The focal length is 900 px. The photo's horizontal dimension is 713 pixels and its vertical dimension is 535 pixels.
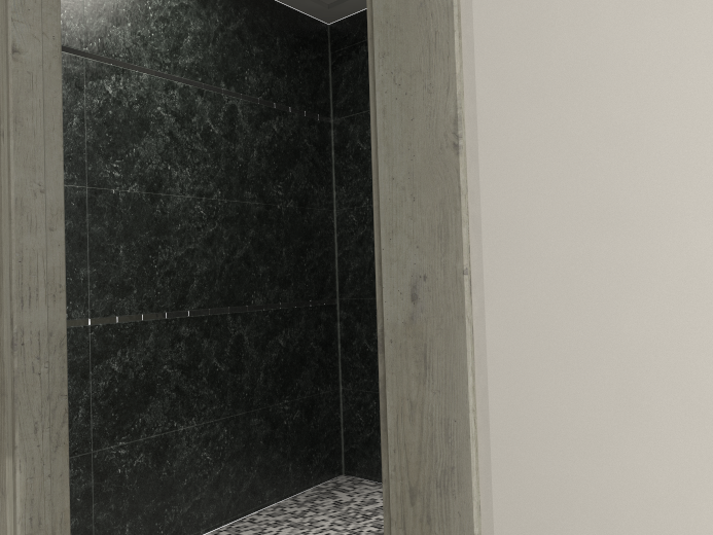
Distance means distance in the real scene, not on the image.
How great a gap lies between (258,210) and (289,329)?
708 mm

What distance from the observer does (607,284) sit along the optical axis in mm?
1431

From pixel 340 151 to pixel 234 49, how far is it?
3.31ft

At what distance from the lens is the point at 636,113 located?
4.60 ft

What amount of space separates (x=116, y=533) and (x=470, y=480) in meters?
2.96

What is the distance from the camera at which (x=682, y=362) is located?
1.37 meters

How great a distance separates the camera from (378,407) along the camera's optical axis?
5389 millimetres

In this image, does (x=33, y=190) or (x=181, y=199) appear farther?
(x=181, y=199)

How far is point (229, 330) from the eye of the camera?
483 centimetres

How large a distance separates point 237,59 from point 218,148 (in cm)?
52

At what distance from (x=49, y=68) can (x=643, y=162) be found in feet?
5.58

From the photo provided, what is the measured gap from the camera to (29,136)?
96.3 inches

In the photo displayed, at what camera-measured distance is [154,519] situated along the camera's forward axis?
171 inches

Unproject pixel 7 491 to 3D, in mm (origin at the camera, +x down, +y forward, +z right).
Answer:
(534, 2410, -817)

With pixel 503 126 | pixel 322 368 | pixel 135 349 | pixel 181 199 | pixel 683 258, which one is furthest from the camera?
pixel 322 368

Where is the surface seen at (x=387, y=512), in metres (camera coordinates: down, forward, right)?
(0.44, 1.68, 0.06)

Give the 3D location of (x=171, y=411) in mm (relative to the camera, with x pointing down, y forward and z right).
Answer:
(658, 4458, -830)

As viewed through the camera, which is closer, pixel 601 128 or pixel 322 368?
pixel 601 128

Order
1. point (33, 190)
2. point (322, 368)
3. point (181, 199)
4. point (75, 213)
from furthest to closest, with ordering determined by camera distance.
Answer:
point (322, 368) > point (181, 199) > point (75, 213) > point (33, 190)

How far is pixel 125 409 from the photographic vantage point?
421 cm

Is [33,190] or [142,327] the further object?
[142,327]

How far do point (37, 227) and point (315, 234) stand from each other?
313cm

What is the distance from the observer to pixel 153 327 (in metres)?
4.37
